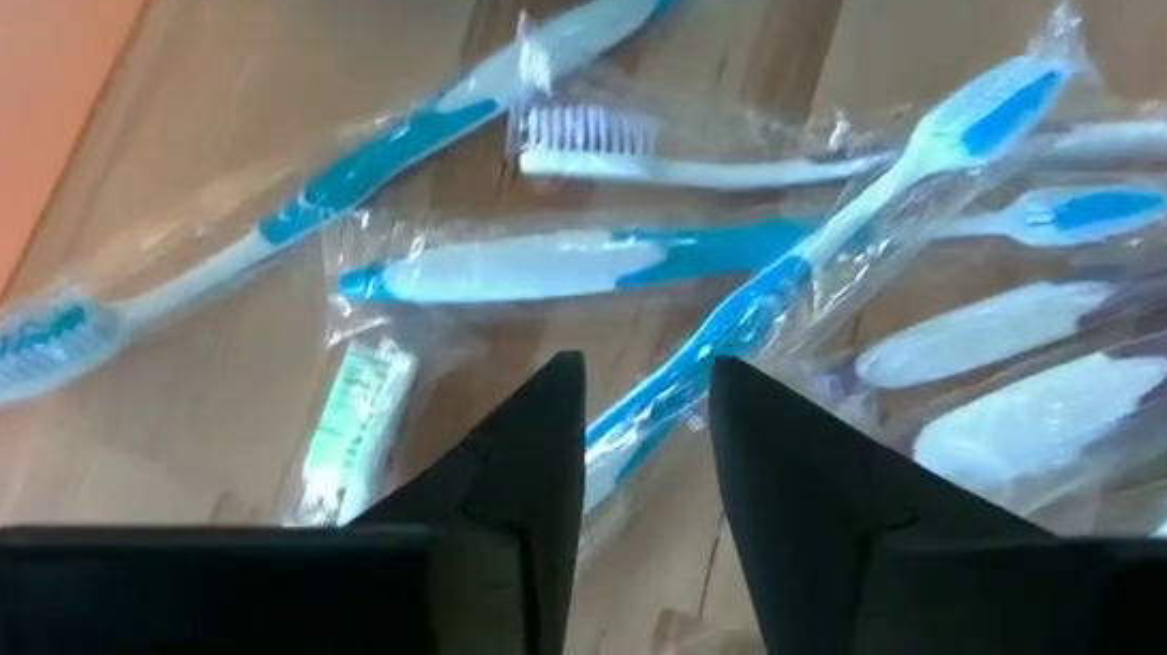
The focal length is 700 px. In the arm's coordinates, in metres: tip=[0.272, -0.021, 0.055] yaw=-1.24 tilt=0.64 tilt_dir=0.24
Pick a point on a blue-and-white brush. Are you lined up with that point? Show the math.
Blue-and-white brush: at (834, 225)
Where the gripper would land if lowered straight down: (614, 422)
Gap right in the image ≈ 0.053 m
Gap up in the image ≈ 0.046 m
Image right, in the arm's axes = (cos(yaw), sin(yaw)) = (cos(-1.24), sin(-1.24)) = (0.325, -0.946)
Image up, in the arm's axes = (-sin(yaw), cos(yaw)) = (0.946, 0.325)
Move = gap right × image right + gap up × image up = 0.053 × (0.325, -0.946) + 0.046 × (0.946, 0.325) = (0.061, -0.035) m
New position = tip + move = (0.272, -0.021) + (0.061, -0.035) = (0.333, -0.056) m
Distance to move = √(0.061² + (-0.035)²) = 0.070 m
Lined up (within 0.02 m)? 0.070 ≥ 0.02, so no
